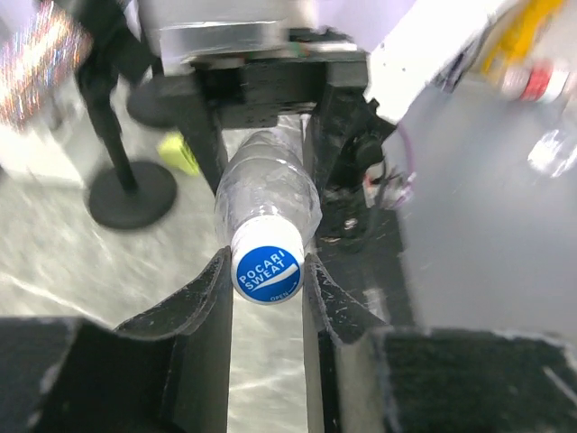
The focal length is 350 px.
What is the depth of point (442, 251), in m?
0.475
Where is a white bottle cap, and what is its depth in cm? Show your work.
Pixel: (267, 248)
Edge pixels: (233, 261), (304, 259)
Apparent span = sqrt((304 - 233)^2 + (261 - 259)^2) = 71 px
Real span: about 2.7 cm
Distance = focal length * real span / apparent span = 350 * 2.7 / 71 = 13.3 cm
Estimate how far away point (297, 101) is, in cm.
20.3
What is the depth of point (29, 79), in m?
0.245
